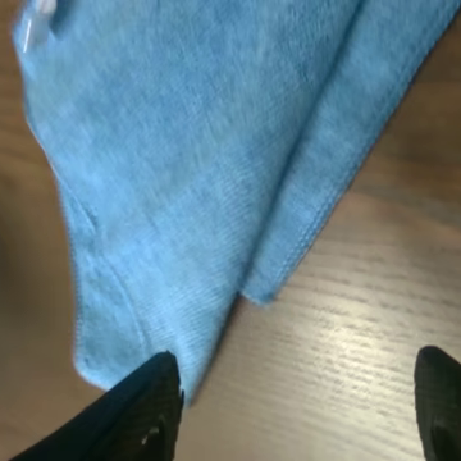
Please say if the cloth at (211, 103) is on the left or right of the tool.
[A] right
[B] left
[B] left
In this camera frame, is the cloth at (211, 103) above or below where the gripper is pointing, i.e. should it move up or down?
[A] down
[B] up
[B] up
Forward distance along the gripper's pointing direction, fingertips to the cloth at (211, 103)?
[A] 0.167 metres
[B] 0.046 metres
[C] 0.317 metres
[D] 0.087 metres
[D] 0.087 metres
